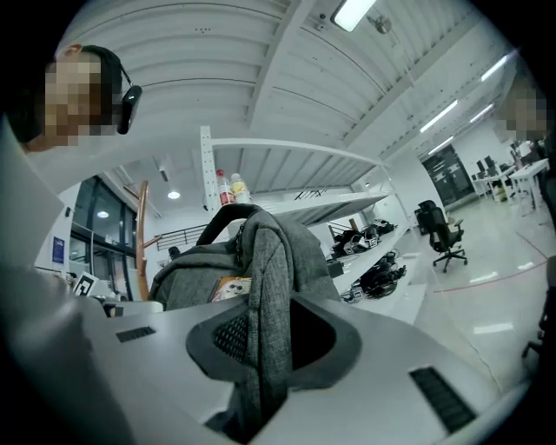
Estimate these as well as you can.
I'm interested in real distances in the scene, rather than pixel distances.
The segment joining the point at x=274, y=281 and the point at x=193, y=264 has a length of 12.5 centimeters.
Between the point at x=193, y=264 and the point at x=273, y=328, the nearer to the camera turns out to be the point at x=273, y=328.
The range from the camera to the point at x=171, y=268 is 15.2 centimeters.
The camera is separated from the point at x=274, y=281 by 8.8 centimeters.
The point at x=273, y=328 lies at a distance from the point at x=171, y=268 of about 17.0 centimeters.
